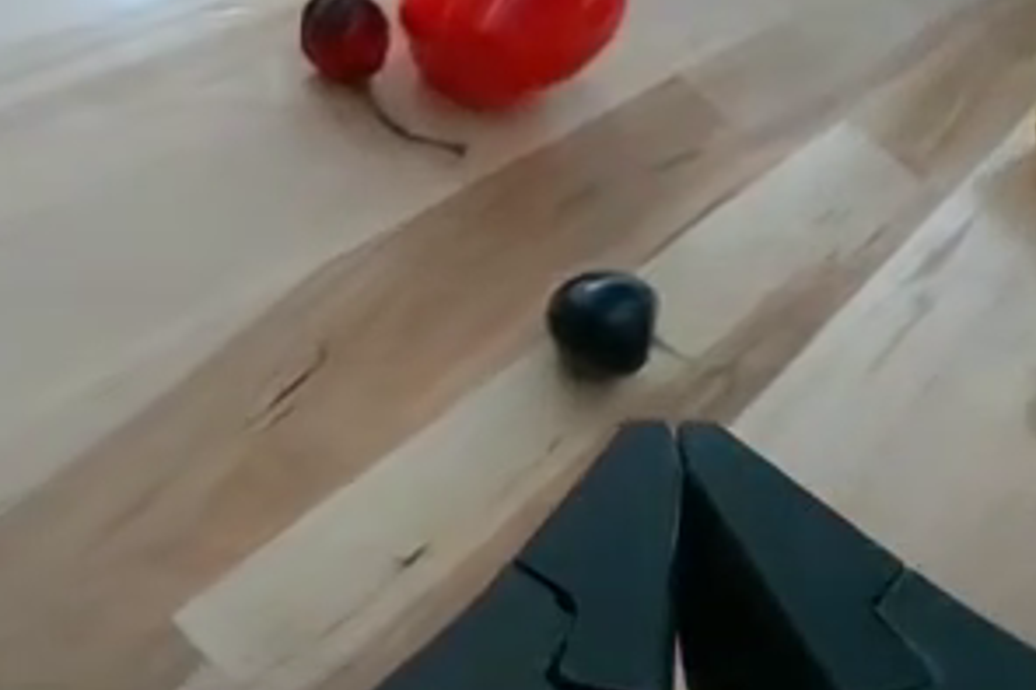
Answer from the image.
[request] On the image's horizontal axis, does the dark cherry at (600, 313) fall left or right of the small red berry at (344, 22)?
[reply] Right
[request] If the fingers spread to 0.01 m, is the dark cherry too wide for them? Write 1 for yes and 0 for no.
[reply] 1
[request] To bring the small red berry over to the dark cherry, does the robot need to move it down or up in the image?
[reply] Down
